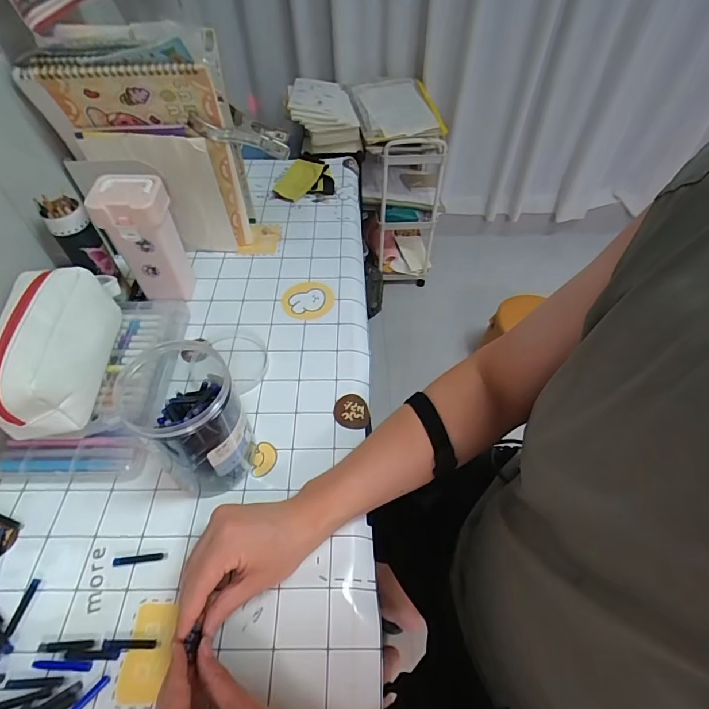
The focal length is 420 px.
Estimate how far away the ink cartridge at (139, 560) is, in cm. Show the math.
Edge pixels: (112, 563), (165, 555)
Physical span ≈ 5.4 cm
Apparent span = sqrt((165 - 112)^2 + (563 - 555)^2) = 54 px
Distance = focal length * physical span / apparent span = 420 * 5.4 / 54 = 42.0 cm
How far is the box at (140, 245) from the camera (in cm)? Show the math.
Edge pixels: (116, 174), (163, 300)
Physical span ≈ 18.7 cm
Apparent span = sqrt((163 - 116)^2 + (300 - 174)^2) = 134 px
Distance = focal length * physical span / apparent span = 420 * 18.7 / 134 = 58.6 cm
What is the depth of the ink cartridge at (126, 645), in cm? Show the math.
Edge pixels: (101, 644), (157, 644)
Physical span ≈ 5.0 cm
Apparent span = 157 - 101 = 56 px
Distance = focal length * physical span / apparent span = 420 * 5.0 / 56 = 37.5 cm
